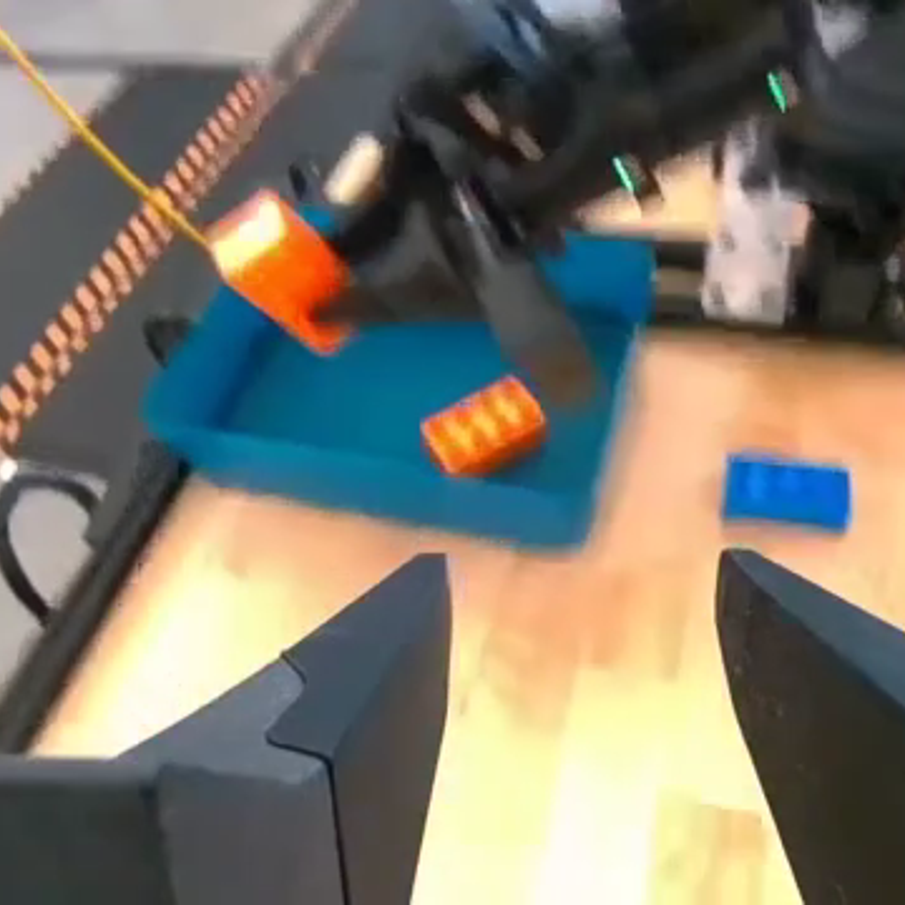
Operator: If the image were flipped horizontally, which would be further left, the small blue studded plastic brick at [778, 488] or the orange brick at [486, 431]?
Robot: The small blue studded plastic brick.
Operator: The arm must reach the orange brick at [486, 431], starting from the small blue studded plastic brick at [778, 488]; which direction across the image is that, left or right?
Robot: Left.
